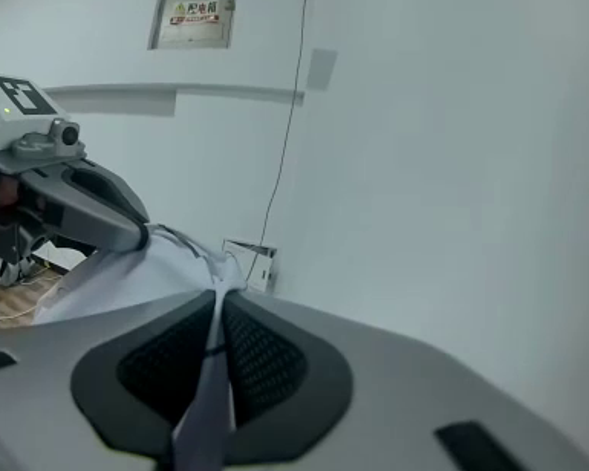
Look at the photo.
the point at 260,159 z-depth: 1.097 m
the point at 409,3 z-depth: 0.326 m
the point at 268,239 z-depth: 1.223 m
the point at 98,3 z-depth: 0.605 m
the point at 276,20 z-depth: 0.833 m
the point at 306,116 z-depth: 1.007 m
